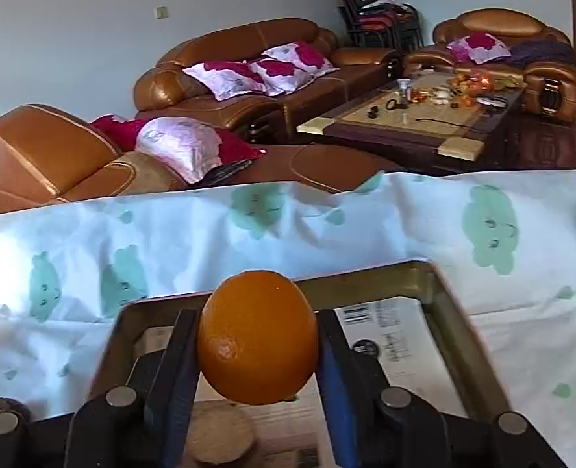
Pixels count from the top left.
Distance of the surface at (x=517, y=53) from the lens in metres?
2.70 m
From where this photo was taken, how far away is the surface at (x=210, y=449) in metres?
0.16 m
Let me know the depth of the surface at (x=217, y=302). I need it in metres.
0.11 m
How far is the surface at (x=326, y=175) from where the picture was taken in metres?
1.37 m
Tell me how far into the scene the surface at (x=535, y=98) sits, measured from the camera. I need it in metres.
2.54 m
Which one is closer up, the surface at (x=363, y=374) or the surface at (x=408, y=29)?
the surface at (x=363, y=374)
